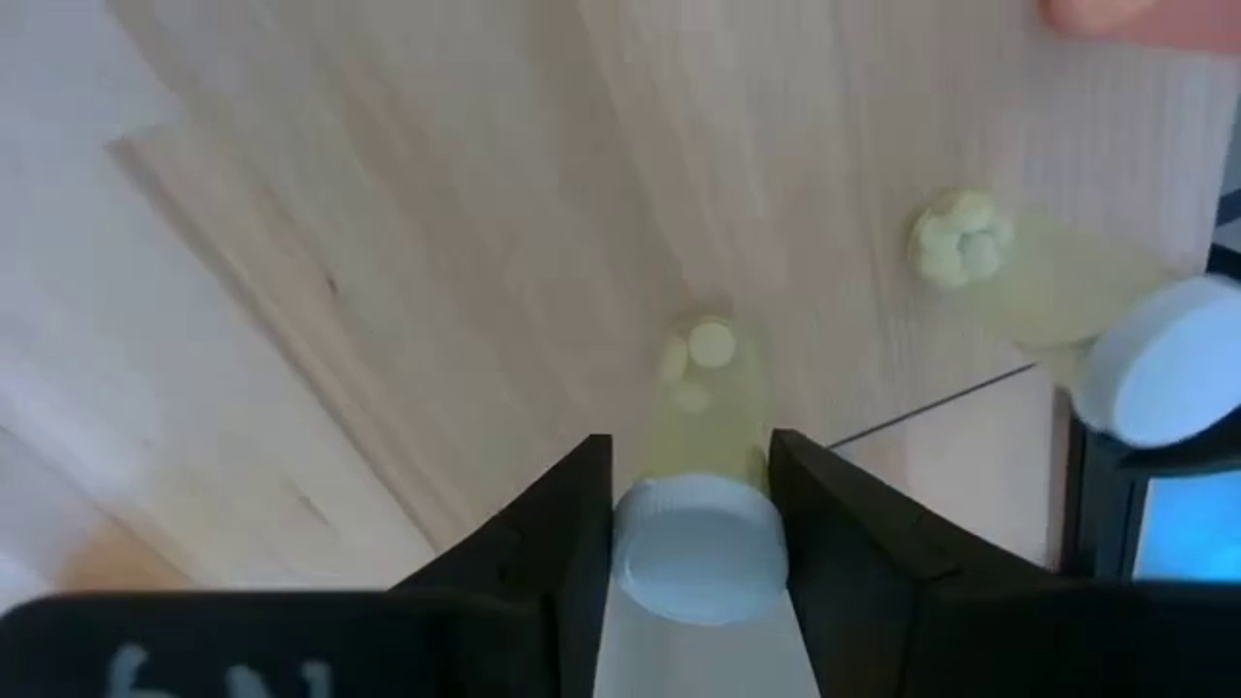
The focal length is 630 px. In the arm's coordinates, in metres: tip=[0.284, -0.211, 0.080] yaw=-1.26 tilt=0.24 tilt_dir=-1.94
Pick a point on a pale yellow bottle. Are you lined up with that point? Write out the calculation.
Pale yellow bottle: pixel (700, 565)
Where the gripper would land: (688, 458)
Offset right in the image ~ -0.005 m
Offset up in the image ~ 0.002 m
Image right, in the arm's axes = (cos(yaw), sin(yaw)) = (cos(-1.26), sin(-1.26)) = (0.306, -0.952)
Image up, in the arm's axes = (-sin(yaw), cos(yaw)) = (0.952, 0.306)
Move = offset right * image right + offset up * image up = -0.005 * (0.306, -0.952) + 0.002 * (0.952, 0.306) = (0.000, 0.005) m
Target = tip + move = (0.284, -0.211) + (0.000, 0.005) = (0.284, -0.206) m
Length of the move = sqrt(0.000**2 + 0.005**2) = 0.005 m
Lined up (within 0.02 m)? 0.005 < 0.02, so yes
